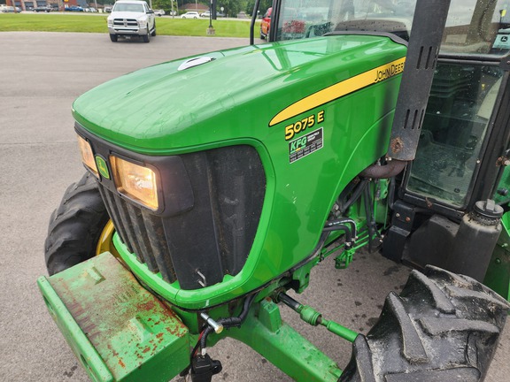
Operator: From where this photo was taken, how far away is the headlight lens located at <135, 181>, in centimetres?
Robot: I'd estimate 182.0 centimetres.
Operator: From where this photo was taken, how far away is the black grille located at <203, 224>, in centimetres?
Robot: I'd estimate 188.5 centimetres.
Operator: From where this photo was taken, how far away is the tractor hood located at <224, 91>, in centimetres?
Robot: I'd estimate 182.5 centimetres.
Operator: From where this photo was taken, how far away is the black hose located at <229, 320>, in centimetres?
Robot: I'd estimate 211.6 centimetres.
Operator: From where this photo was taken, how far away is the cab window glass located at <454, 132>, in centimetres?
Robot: I'd estimate 250.9 centimetres.
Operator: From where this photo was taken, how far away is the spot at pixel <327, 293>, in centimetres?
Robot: I'd estimate 331.3 centimetres.
